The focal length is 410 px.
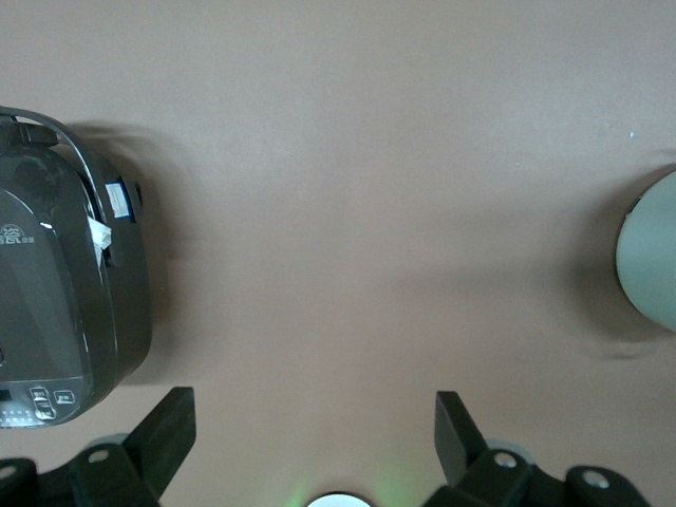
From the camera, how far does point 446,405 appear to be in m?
0.140

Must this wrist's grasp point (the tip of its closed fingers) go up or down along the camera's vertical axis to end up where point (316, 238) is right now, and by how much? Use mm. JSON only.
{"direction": "up", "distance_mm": 92}

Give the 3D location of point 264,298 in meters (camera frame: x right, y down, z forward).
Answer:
(-0.121, 0.063, 0.646)

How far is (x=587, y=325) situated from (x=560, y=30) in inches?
17.06

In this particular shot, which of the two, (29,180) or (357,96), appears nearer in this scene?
(29,180)

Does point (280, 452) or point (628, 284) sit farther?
point (280, 452)

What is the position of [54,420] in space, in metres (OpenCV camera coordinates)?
(-0.358, 0.203, 0.506)

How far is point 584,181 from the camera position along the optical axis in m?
0.591

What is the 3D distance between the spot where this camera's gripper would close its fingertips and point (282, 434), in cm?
58.7

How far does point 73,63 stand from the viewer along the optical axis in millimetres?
584

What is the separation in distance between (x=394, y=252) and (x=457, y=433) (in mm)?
505

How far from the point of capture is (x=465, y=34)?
55.8 centimetres

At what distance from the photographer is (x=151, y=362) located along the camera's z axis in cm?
67.7

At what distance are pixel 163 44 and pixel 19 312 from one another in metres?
0.397

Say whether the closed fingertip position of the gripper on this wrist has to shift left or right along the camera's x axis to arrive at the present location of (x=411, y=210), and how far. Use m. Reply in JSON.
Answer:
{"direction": "right", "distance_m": 0.114}

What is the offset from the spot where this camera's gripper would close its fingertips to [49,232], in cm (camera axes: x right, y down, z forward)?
(-30.7, -9.0, 27.6)

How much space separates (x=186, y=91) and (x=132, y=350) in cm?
37.3

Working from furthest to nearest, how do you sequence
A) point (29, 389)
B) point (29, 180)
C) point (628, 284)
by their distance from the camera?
point (628, 284) → point (29, 389) → point (29, 180)

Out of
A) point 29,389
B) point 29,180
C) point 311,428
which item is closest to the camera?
point 29,180

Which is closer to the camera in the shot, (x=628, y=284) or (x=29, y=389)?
(x=29, y=389)

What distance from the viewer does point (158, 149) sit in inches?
23.82

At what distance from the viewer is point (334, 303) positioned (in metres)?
0.643

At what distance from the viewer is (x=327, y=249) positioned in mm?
624

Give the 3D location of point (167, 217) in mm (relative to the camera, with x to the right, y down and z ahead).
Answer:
(-267, -63, 626)

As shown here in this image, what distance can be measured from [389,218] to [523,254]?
210 millimetres

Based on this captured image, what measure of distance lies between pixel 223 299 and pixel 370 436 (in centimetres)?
33.6

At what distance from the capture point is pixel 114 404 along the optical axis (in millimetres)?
695
